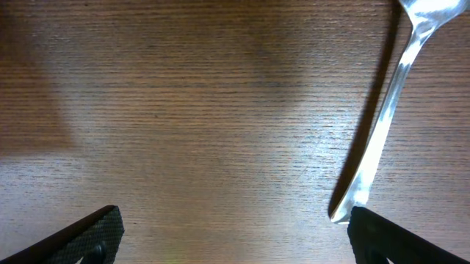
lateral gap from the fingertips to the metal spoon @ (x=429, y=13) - Right 8.0 centimetres
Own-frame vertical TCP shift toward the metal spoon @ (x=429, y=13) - Up
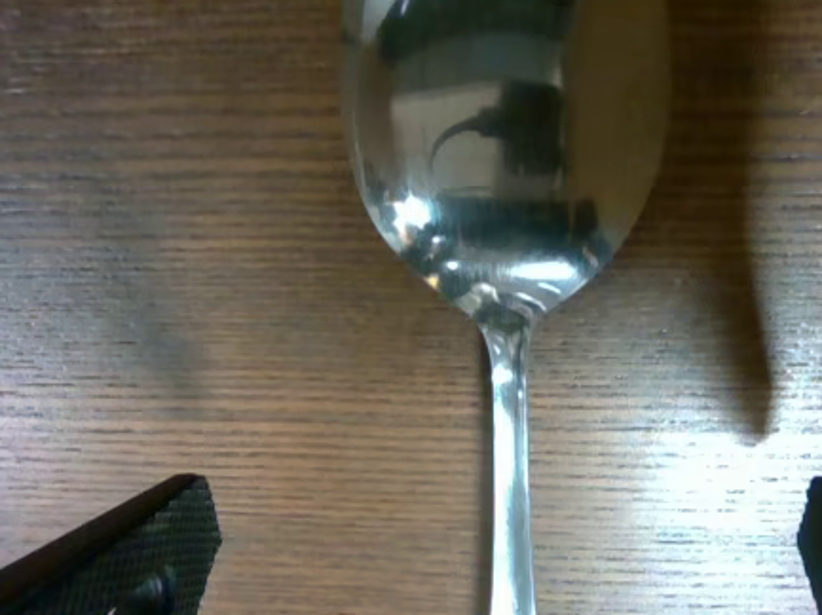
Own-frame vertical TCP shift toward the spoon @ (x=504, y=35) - Up
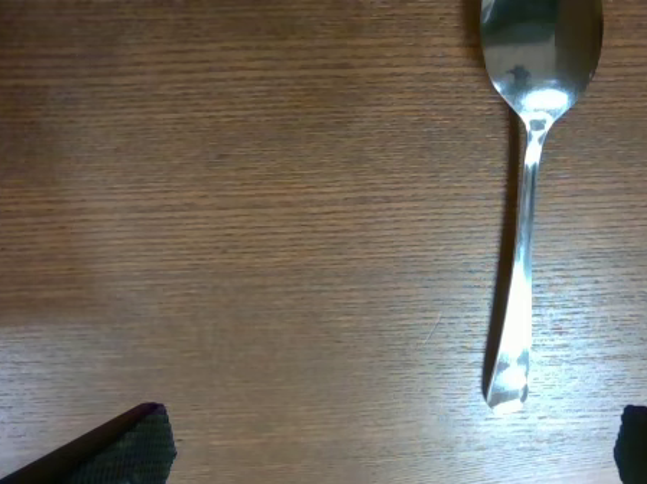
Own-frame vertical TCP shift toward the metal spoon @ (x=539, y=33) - Up
